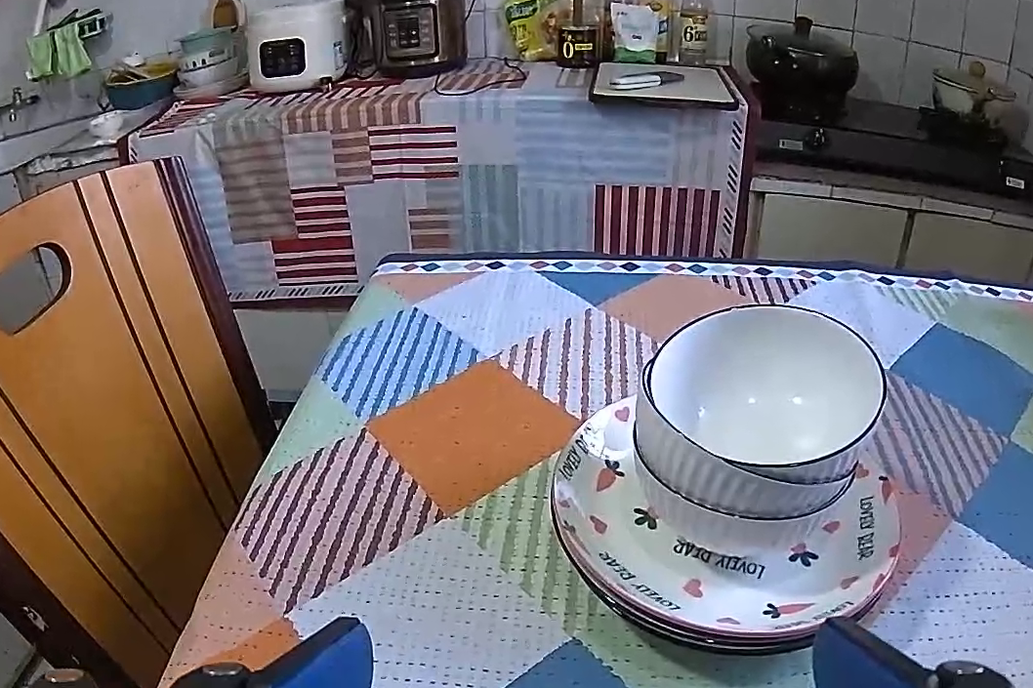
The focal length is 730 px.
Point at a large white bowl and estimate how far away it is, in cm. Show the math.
Location: (779, 391)
Edges: (661, 345), (873, 425)
Size in pixels = sqrt((873 - 661)**2 + (425 - 345)**2) = 227 px
Physical size ~ 11.1 cm
Depth = focal length * physical size / size in pixels = 730 * 11.1 / 227 = 35.7 cm
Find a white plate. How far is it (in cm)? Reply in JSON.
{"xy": [676, 586], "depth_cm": 37.5}
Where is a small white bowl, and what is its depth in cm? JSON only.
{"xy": [724, 533], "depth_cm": 34.8}
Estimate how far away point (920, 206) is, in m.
1.336
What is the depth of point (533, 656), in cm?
37.5
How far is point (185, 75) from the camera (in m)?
1.426
